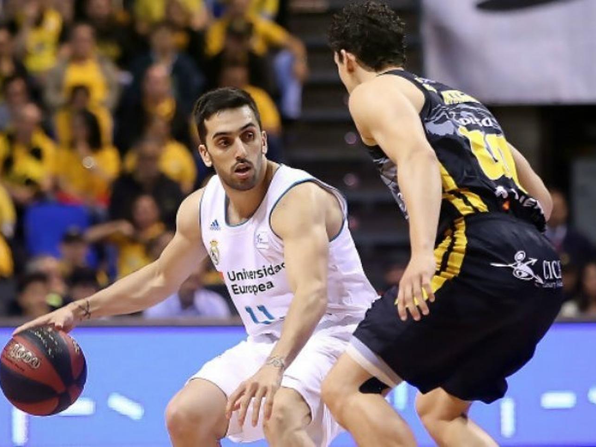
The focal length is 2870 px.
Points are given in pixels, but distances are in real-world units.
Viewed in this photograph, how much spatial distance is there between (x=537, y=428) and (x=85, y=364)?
4406 millimetres

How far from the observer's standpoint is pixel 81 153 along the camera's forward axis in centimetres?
2002

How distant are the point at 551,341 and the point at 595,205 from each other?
27.3ft

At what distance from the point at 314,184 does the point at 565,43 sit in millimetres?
8299

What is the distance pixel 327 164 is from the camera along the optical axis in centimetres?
2130

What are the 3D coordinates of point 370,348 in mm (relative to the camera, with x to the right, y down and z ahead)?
(241, 414, 9529)

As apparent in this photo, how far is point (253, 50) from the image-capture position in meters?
20.9

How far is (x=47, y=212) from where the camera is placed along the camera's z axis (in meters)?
19.3

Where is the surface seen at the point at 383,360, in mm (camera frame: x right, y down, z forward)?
(286, 455, 9545)

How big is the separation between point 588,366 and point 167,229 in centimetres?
458

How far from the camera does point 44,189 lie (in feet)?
63.8

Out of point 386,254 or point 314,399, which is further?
point 386,254

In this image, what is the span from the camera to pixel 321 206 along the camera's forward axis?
1038cm

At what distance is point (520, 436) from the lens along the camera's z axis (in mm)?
15130

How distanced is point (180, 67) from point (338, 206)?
10.4 metres

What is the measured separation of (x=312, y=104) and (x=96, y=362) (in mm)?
7273

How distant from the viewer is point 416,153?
9.14m

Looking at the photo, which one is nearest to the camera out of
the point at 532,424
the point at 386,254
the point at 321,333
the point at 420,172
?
the point at 420,172

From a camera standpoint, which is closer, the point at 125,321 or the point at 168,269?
the point at 168,269

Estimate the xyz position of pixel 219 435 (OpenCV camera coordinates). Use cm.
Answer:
(-29, 77, 1044)

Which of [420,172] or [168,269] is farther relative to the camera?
[168,269]

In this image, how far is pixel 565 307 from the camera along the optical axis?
58.2 feet

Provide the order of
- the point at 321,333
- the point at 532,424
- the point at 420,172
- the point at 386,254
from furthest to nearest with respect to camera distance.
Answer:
the point at 386,254
the point at 532,424
the point at 321,333
the point at 420,172
